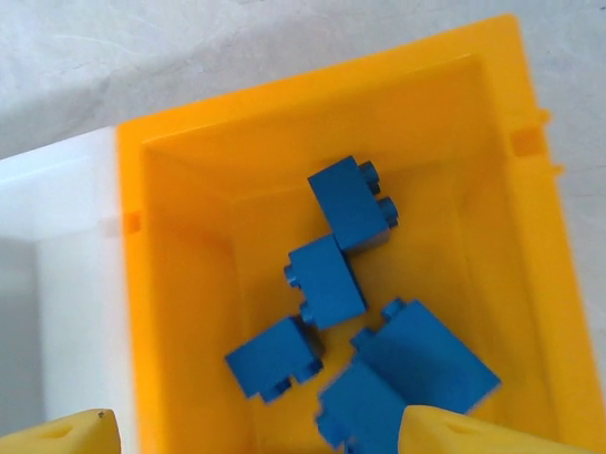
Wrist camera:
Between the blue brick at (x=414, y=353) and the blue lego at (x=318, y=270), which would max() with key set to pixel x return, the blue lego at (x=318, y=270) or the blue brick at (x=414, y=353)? The blue brick
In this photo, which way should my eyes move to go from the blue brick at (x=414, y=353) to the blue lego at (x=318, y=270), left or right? Left
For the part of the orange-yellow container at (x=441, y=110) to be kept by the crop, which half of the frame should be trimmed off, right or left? Left
